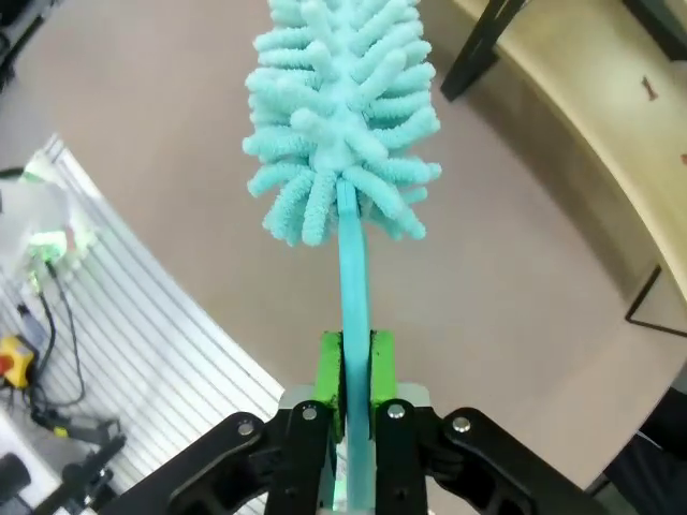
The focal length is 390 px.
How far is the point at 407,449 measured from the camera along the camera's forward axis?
87 mm

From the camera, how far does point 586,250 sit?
0.450 m

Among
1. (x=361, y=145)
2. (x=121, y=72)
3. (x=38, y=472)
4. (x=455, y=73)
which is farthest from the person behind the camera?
(x=38, y=472)

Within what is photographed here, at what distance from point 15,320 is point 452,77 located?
0.882 m

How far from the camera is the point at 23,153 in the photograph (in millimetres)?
623

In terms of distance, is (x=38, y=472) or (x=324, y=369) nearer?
(x=324, y=369)

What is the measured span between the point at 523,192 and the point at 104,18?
664mm

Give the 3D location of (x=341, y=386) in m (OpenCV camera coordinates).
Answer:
(-0.001, 0.039, 0.120)

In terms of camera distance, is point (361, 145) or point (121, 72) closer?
point (361, 145)

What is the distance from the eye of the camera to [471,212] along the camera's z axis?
17.67 inches

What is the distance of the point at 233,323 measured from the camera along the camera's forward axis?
0.455 m

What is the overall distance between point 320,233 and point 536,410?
473 mm

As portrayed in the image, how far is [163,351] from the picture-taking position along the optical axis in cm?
60.0

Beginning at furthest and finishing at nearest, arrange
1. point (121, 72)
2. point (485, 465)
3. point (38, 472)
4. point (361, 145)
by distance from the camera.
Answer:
point (38, 472), point (121, 72), point (361, 145), point (485, 465)

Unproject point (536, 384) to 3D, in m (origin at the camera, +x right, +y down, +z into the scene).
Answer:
(0.256, 0.159, 0.458)

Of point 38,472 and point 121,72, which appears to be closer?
point 121,72

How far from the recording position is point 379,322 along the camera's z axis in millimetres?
455

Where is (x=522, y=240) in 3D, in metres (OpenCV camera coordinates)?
(0.222, -0.031, 0.450)

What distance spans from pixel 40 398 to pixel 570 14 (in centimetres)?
104.6

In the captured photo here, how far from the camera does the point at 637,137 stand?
0.939 ft

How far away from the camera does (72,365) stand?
599mm

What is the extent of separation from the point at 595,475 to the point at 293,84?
0.674 metres

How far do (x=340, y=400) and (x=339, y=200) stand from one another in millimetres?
63
